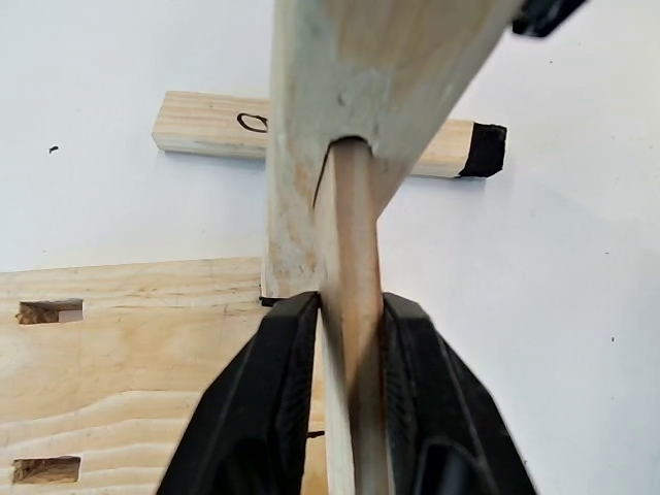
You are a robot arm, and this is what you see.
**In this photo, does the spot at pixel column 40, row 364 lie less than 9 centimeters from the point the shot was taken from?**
Nope.

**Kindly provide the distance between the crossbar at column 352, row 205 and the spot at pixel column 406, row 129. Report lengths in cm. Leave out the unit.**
2

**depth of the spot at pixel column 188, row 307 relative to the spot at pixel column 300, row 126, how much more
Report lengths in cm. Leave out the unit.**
10

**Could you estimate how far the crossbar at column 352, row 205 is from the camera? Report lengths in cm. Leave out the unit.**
8

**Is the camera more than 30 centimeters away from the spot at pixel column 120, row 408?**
Nope.

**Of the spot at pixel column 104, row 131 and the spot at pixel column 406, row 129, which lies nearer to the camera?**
spot at pixel column 406, row 129

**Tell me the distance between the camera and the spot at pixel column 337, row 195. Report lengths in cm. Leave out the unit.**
8

